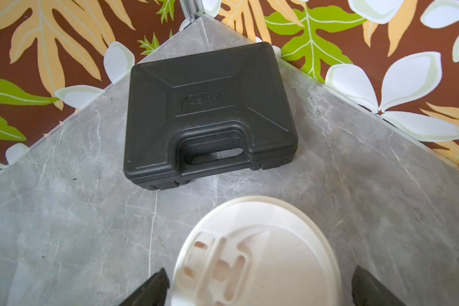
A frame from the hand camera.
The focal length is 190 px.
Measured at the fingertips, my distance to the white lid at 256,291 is 3 mm.
